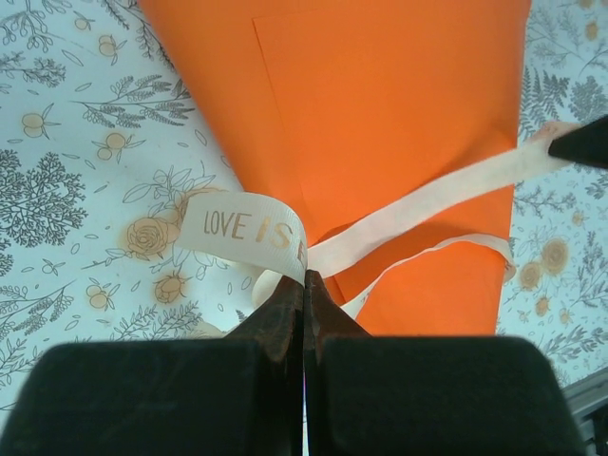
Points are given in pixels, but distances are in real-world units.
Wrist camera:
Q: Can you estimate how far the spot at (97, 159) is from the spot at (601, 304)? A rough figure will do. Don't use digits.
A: fifty-three centimetres
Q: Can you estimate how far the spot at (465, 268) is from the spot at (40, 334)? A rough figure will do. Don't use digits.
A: thirty-one centimetres
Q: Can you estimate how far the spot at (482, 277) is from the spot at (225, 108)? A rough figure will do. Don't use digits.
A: twenty-five centimetres
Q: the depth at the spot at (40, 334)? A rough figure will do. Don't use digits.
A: twenty-four centimetres
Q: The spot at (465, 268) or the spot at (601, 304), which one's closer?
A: the spot at (465, 268)
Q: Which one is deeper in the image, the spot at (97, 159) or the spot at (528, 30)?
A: the spot at (528, 30)
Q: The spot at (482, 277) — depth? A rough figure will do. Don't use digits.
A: thirty-one centimetres
